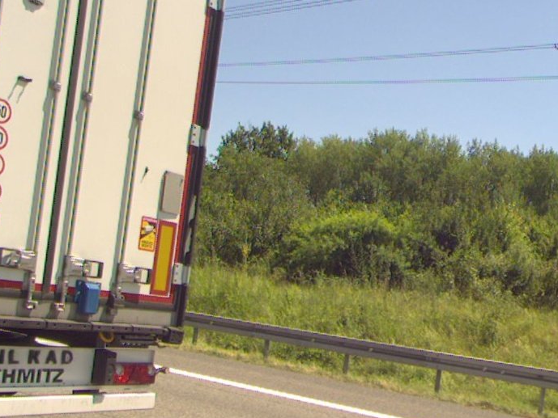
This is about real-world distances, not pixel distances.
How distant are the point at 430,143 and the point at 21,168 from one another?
2946 inches

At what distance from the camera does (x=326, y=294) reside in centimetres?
2044

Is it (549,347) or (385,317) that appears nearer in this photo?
(549,347)

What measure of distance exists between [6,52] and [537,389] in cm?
1332

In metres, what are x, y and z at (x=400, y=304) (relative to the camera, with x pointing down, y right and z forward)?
(2.36, 3.14, 20.27)

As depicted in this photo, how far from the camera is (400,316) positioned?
62.3ft

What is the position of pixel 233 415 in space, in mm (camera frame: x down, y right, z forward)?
(2311, -518, 9213)

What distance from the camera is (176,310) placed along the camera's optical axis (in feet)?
16.7

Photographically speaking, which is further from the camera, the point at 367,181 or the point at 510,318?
the point at 367,181

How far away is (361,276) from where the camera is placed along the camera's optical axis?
23.4 meters

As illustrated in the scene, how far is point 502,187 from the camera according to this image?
56.0 meters

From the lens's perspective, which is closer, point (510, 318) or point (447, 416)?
point (447, 416)

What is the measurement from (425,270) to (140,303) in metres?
20.4

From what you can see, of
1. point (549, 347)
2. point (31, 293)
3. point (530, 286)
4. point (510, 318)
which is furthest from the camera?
point (530, 286)

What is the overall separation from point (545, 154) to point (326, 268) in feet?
146

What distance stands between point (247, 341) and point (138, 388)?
47.0ft

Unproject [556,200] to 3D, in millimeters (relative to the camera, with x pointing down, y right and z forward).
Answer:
(-597, 19364, 54282)

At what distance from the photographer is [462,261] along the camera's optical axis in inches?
907

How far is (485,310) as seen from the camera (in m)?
19.2

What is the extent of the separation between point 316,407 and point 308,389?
183 centimetres

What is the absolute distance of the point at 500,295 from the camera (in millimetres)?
21942

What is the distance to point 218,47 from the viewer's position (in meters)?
5.36

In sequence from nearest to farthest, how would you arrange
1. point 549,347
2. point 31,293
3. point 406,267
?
point 31,293 < point 549,347 < point 406,267
